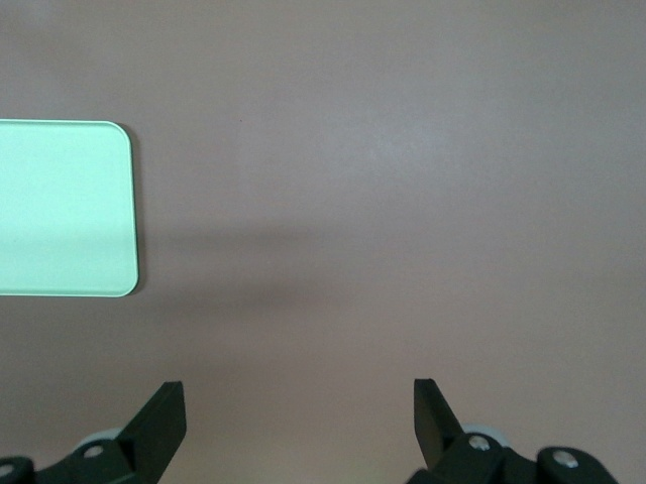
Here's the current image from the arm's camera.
Question: Where along the depth axis is the spot at pixel <316, 338>, counting from the camera? (Unit: centimetres)
Answer: ~62.3cm

Question: Estimate the distance from the camera to the spot at pixel <571, 282>. (Unit: centimetres)
Answer: ~60.6cm

Question: the depth at the spot at pixel <606, 353>? (Unit: centimetres)
Answer: ~62.3cm

Question: Along the viewing direction, how far away is the spot at pixel <563, 34>? (Unit: centimetres)
Answer: ~54.9cm

Question: How far off is the spot at pixel <29, 96> from whoever took this picture? (Unit: centimetres)
Answer: ~56.8cm

Question: Estimate the distance from the camera to the spot at pixel <299, 57>. (Unit: centimetres)
Answer: ~55.7cm

Question: Give an estimate of the distance between the spot at pixel <29, 96> and the spot at pixel <296, 35>. (Unit: centimetres)
Answer: ~40.1cm

Question: What's the range from the camera to the spot at pixel <296, 35>? (Unit: centimetres)
Answer: ~55.2cm

